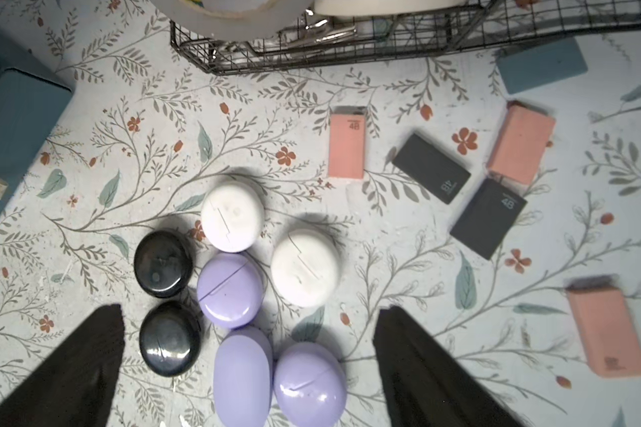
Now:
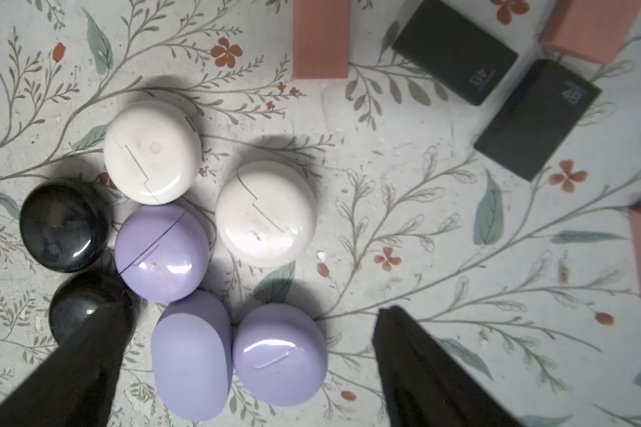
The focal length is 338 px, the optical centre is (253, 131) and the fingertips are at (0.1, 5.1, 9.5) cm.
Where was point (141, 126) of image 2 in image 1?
[229, 196]
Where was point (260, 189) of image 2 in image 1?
[304, 245]
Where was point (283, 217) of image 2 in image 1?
[319, 267]
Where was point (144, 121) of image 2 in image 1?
[231, 193]
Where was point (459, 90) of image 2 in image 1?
[435, 193]
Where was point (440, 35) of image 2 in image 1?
[421, 157]
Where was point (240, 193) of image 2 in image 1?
[290, 247]
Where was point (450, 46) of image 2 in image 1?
[428, 165]
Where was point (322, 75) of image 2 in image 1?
[346, 175]
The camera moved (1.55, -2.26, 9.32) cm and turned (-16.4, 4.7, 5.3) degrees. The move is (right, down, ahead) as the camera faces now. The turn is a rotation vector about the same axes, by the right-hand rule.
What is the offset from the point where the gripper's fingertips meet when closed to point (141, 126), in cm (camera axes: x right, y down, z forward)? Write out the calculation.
Match in image 1: (229, 196)
Lens distortion: small
With the camera's turn undone = (229, 196) rotated by (16.4, -4.7, -5.3) degrees = (203, 102)
Shift in x = 203 − 141 = 62 px
Pixels from centre = 203 − 253 = -50 px
Depth = (focal length × move right − pixels from centre × move ahead) ÷ shift = (338 × 1.55 − (-50) × 9.32) ÷ 62 = (523.9 − (-466)) ÷ 62 = 989.9 ÷ 62 = 16.0 cm
Right of the camera = (x − centre x) × depth ÷ focal length = (141 − 253) × 16.0 ÷ 338 = -5.3 cm
Down from the camera = (y − centre y) × depth ÷ focal length = (126 − 131) × 16.0 ÷ 338 = -0.2 cm
From the fingertips = (right, down, depth) − fingertips = (-5.3, -0.2, 16.0) − (0.1, 5.1, 9.5) = (-5.4, -5.3, 6.5) cm
Between the fingers? no
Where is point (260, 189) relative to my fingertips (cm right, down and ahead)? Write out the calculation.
Match in image 1: (304, 245)
Lens distortion: small, but non-square pixels can throw off triangulation
Depth by eye ≈ 15.7 cm
Right of the camera ≈ 0.3 cm
Down from the camera ≈ 2.5 cm
From the fingertips = (right, down, depth) − fingertips = (0.3, 2.5, 15.7) − (0.1, 5.1, 9.5) = (0.2, -2.6, 6.2) cm
Between the fingers? no
